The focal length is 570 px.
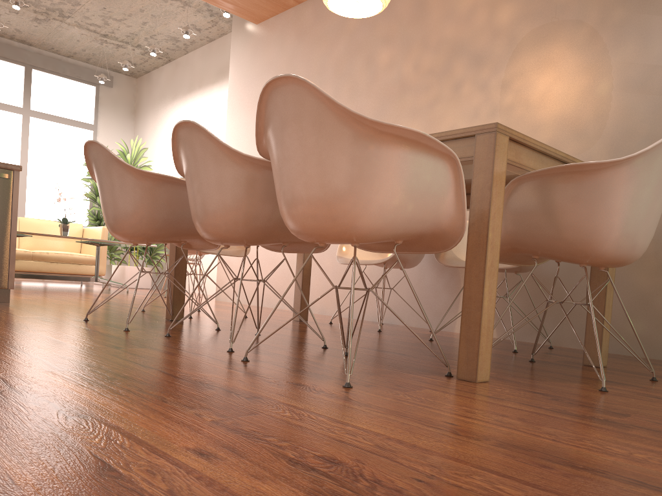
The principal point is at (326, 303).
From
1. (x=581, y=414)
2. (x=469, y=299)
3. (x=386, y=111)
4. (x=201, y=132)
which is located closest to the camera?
(x=581, y=414)

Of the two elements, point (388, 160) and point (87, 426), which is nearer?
point (87, 426)

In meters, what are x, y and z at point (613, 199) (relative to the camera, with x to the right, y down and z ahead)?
(0.93, -0.33, 1.84)

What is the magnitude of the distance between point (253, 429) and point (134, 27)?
7759 millimetres

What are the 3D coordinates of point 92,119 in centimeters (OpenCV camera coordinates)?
(-368, -289, 894)

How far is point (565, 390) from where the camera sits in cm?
177

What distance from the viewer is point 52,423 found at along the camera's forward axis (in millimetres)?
1012

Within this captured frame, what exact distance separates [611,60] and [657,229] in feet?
3.27

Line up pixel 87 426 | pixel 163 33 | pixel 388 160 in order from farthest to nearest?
pixel 163 33
pixel 388 160
pixel 87 426

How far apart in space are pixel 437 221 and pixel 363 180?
33 centimetres

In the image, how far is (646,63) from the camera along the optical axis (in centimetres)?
304

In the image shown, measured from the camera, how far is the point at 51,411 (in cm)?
109

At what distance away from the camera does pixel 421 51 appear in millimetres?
4160

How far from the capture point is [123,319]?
3.14 m

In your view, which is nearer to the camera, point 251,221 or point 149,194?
point 251,221

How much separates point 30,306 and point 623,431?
135 inches

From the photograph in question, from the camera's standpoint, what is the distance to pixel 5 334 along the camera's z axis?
2.15 metres

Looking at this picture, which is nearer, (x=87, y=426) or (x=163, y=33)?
(x=87, y=426)

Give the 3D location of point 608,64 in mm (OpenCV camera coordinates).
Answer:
(1573, -1338, 3191)

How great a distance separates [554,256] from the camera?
2031mm

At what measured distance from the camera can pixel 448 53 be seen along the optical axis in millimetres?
3979

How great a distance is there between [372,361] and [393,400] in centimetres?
71

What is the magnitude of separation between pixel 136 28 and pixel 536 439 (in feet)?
26.0
